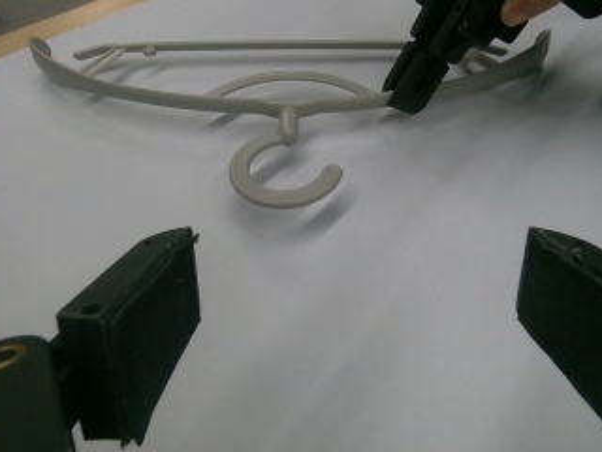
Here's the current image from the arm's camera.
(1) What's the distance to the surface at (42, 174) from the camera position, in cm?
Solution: Its depth is about 26.7 cm.
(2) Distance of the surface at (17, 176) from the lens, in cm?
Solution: Roughly 26.7 cm.
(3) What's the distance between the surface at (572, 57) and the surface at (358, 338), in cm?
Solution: Close to 31.4 cm.
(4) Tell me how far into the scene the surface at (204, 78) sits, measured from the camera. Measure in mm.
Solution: Its depth is about 331 mm.
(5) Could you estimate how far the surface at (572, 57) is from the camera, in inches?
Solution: It's roughly 13.1 in from the lens.
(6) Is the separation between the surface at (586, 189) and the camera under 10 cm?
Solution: no
